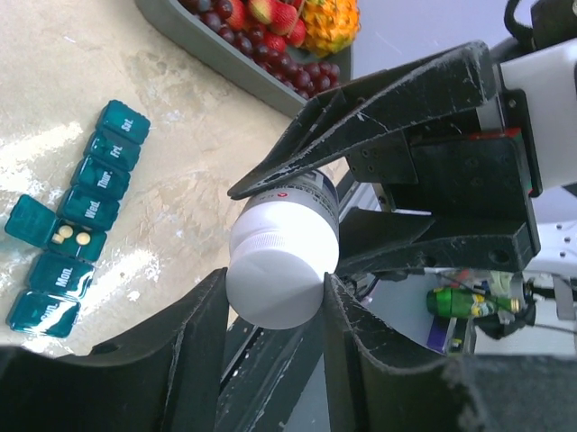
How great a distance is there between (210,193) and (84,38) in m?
0.189

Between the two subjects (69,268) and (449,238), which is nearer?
(449,238)

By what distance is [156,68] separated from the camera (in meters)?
0.371

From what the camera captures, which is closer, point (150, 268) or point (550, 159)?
point (550, 159)

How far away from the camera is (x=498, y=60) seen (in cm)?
19.1

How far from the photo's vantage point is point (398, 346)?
71 millimetres

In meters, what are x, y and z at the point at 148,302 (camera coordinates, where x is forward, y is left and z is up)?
(0.334, 0.140, -0.080)

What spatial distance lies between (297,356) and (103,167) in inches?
13.14

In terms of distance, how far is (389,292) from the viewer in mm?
693

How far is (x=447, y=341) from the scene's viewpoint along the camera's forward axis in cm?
79.5

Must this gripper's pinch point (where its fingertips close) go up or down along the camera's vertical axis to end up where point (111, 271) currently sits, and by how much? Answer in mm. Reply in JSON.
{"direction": "down", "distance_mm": 23}

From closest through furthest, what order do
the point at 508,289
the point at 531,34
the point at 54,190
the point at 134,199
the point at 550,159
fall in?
the point at 550,159 < the point at 531,34 < the point at 54,190 < the point at 134,199 < the point at 508,289

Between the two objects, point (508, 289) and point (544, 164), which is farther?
point (508, 289)

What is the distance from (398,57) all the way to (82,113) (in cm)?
54.0

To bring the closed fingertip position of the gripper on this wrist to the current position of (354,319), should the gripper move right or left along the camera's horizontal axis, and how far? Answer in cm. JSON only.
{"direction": "right", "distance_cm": 2.4}

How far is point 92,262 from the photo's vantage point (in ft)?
0.930

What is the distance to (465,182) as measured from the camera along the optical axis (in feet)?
0.536

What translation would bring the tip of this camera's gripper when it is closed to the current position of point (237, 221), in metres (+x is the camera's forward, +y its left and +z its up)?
(0.007, 0.017, 0.023)

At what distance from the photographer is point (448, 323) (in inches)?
32.29

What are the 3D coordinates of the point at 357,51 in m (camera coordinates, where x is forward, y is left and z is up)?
(0.665, -0.120, 0.319)

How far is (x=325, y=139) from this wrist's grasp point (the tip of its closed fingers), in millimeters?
64

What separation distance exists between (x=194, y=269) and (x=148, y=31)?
0.257 metres

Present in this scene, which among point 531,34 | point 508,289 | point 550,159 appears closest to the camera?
point 550,159

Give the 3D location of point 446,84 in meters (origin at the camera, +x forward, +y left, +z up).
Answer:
(0.130, -0.057, 0.050)

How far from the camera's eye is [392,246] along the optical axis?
176 millimetres

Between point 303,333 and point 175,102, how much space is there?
33.8 centimetres

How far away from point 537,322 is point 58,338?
6.329 feet
